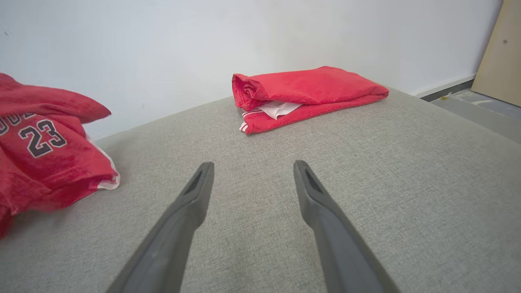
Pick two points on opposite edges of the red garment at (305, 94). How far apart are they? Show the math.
True size ≈ 21.3 cm
Edges: (236, 105), (378, 84)
Size in pixels = √((378 − 236)² + (105 − 84)²) = 144 px
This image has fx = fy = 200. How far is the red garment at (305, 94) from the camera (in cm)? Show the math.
Distance from the camera = focal length × true size / size in pixels = 200 × 21.3 / 144 = 29.6 cm
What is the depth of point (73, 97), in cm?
24.2
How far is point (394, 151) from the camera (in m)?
0.205
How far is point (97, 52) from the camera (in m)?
0.456
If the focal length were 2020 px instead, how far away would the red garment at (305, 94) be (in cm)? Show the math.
Distance from the camera = focal length × true size / size in pixels = 2020 × 21.3 / 144 = 298.8 cm
